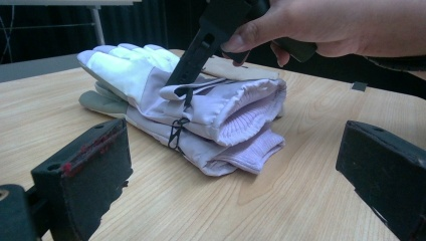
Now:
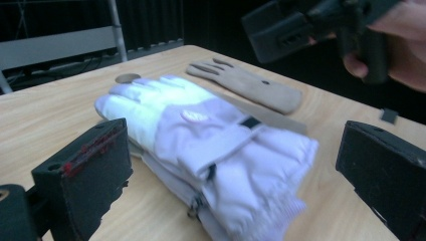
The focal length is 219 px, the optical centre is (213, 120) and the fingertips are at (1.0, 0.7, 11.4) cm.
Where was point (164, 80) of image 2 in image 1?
[150, 50]
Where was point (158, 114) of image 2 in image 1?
[146, 72]
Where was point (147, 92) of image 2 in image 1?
[134, 55]
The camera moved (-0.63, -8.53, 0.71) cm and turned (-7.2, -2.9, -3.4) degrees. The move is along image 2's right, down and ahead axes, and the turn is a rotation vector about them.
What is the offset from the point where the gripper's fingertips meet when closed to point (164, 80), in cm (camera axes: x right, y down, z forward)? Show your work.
In image 1: (150, 50)
Lens distortion: small
Corrected for the turn = (150, 50) rotated by (7.2, 2.9, 3.4) degrees = (164, 16)
Disparity in y = 16 − 80 = -64 px
Pixels from centre = 16 − 120 = -104 px
Depth = (focal length × move down − pixels from centre × move ahead) ÷ disparity = (219 × (-8.53) − (-104) × 0.71) ÷ (-64) = (-1868.07 − (-73.84)) ÷ (-64) = -1794.23 ÷ (-64) = 28.0 cm
Right of the camera = (x − centre x) × depth ÷ focal length = (164 − 213) × 28.0 ÷ 219 = -6.3 cm
Down from the camera = (y − centre y) × depth ÷ focal length = (80 − 120) × 28.0 ÷ 219 = -5.1 cm
From the fingertips = (right, down, depth) − fingertips = (-6.3, -5.1, 28.0) − (1.0, 0.7, 11.4) = (-7.3, -5.8, 16.6) cm
Would the fingertips close on that exact spot? no
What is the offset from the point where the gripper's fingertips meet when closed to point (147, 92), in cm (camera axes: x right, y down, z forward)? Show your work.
In image 1: (134, 55)
Lens distortion: small
Corrected for the turn = (134, 55) rotated by (7.2, 2.9, 3.4) degrees = (148, 21)
Disparity in y = 21 − 92 = -71 px
Pixels from centre = 21 − 120 = -99 px
Depth = (focal length × move down − pixels from centre × move ahead) ÷ disparity = (219 × (-8.53) − (-99) × 0.71) ÷ (-71) = (-1868.07 − (-70.29)) ÷ (-71) = -1797.78 ÷ (-71) = 25.3 cm
Right of the camera = (x − centre x) × depth ÷ focal length = (147 − 213) × 25.3 ÷ 219 = -7.6 cm
Down from the camera = (y − centre y) × depth ÷ focal length = (92 − 120) × 25.3 ÷ 219 = -3.2 cm
From the fingertips = (right, down, depth) − fingertips = (-7.6, -3.2, 25.3) − (1.0, 0.7, 11.4) = (-8.6, -3.9, 13.9) cm
Would the fingertips close on that exact spot? no
